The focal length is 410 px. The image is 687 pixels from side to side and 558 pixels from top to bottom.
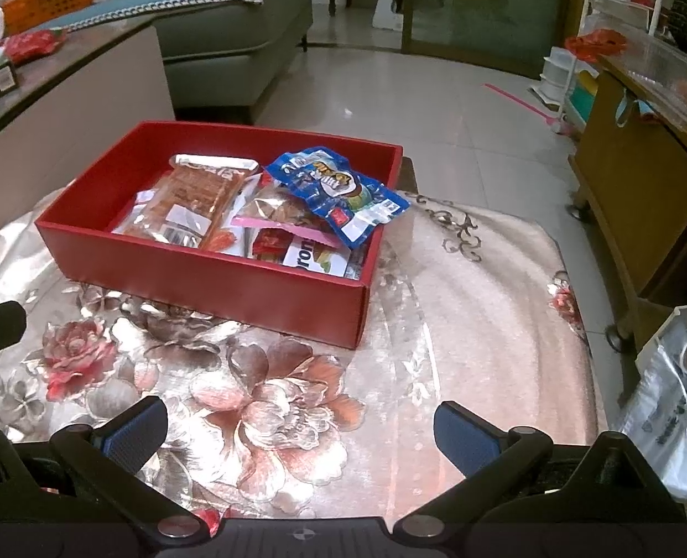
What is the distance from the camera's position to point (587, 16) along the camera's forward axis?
0.92 m

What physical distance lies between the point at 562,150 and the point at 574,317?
102.9 cm

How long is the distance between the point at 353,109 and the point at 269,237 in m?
1.01

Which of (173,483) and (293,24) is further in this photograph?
(293,24)

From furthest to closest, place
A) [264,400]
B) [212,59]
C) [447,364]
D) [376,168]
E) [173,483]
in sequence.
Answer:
[212,59], [376,168], [447,364], [264,400], [173,483]

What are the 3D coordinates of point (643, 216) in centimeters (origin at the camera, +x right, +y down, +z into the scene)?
(49.8, -11.2, 54.6)

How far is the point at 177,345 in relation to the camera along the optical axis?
0.957 feet

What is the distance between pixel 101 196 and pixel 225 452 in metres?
0.28

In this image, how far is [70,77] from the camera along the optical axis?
1.492 ft

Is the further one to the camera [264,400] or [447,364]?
[447,364]

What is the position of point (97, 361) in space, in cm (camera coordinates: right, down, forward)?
(-19.1, 6.2, 27.6)

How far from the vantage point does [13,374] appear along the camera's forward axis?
0.841 ft

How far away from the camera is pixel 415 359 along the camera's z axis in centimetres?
29.8

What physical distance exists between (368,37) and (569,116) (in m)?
1.18

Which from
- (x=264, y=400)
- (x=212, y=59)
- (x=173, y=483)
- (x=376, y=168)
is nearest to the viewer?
(x=173, y=483)

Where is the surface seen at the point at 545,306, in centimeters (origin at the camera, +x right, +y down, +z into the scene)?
(18.3, 2.1, 34.1)

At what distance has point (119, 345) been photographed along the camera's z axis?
0.29 m

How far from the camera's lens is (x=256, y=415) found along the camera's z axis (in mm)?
261

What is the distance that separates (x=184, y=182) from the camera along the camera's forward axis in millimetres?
341

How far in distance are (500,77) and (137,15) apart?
1.44 m

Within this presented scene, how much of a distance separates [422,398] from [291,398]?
92mm

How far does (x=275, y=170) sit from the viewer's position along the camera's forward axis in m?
0.29

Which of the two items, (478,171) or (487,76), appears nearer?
(478,171)
